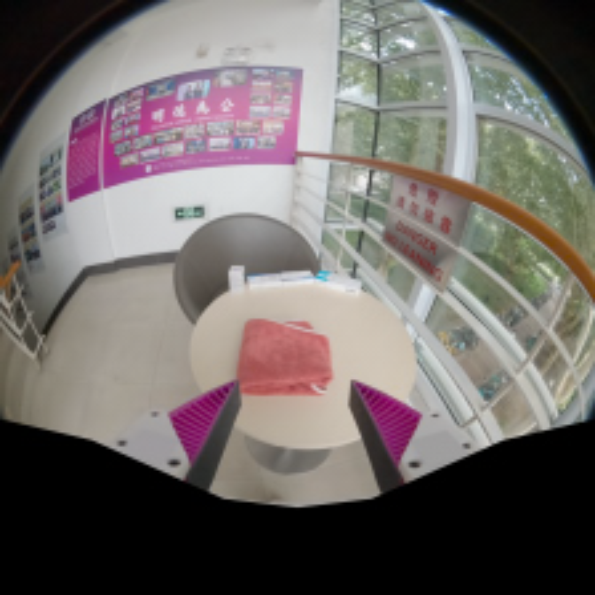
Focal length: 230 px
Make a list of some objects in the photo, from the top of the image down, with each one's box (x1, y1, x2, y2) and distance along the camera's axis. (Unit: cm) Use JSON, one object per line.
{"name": "green exit sign", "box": [175, 207, 205, 220], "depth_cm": 214.5}
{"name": "gray chair", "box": [175, 215, 319, 324], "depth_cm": 131.4}
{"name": "small white box", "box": [228, 266, 244, 292], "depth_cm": 68.9}
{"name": "long white box", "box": [282, 271, 313, 287], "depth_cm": 78.1}
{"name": "red towel", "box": [236, 319, 332, 396], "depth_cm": 47.3}

